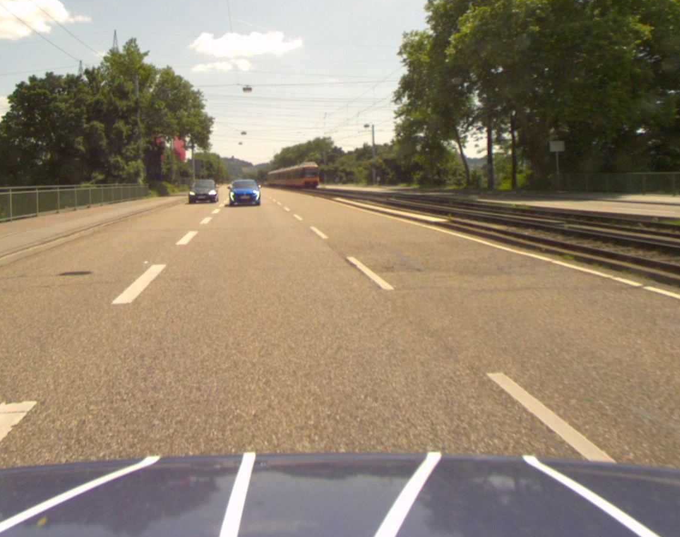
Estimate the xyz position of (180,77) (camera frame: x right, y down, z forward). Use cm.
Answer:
(-1605, -1887, 5053)

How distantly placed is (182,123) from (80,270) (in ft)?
147

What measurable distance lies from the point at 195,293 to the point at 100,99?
40.1 metres

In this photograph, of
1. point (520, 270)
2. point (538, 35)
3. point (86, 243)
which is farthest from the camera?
point (538, 35)

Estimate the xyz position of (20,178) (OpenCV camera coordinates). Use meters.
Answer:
(-25.82, -6.96, 39.74)

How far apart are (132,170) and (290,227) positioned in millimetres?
27603

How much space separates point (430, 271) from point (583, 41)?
34.3 m

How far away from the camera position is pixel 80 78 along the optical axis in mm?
41441

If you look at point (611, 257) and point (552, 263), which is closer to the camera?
point (552, 263)

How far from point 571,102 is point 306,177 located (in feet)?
149

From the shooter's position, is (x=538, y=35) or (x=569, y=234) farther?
(x=538, y=35)

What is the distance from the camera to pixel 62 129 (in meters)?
39.3

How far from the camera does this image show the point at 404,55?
4885 cm

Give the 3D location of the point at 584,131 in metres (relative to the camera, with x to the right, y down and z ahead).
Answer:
(17.13, -10.19, 41.99)

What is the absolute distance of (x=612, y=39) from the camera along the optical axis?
33773mm

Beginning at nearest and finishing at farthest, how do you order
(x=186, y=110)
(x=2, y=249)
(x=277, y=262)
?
(x=277, y=262) < (x=2, y=249) < (x=186, y=110)

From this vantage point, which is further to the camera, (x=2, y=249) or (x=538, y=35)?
(x=538, y=35)

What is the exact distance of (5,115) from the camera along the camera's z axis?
39.7m

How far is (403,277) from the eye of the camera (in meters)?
9.29

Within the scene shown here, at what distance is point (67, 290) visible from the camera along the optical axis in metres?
7.86

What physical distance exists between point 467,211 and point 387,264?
591 inches

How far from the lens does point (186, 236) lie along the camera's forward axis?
49.2ft

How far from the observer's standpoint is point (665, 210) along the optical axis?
25352mm
